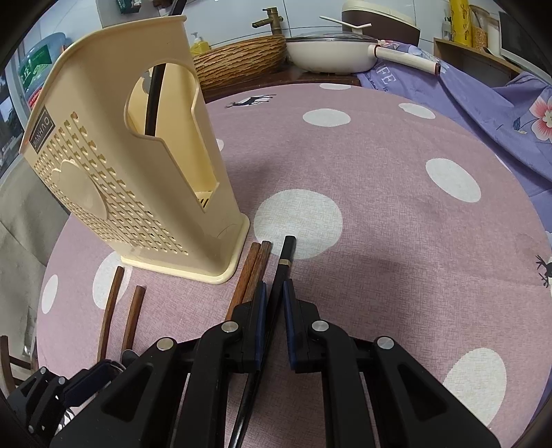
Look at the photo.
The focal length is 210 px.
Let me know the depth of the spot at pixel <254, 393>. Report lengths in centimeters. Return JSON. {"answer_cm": 9.4}
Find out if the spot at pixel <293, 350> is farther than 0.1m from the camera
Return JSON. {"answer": false}
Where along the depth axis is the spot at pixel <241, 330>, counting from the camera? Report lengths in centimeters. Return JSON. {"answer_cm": 7.7}
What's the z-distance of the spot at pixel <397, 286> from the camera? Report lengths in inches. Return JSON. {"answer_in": 4.6}
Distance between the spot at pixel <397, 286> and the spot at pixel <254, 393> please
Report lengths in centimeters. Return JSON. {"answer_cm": 10.8}
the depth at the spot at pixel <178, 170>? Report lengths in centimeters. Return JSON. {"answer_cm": 8.4}
